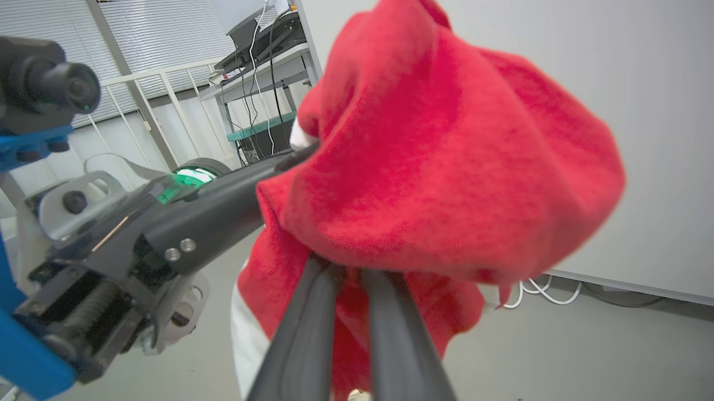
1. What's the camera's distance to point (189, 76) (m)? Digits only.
2.134
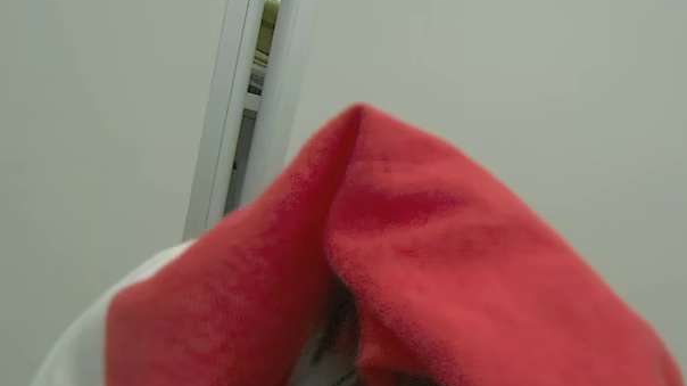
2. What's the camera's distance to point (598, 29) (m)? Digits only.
0.637
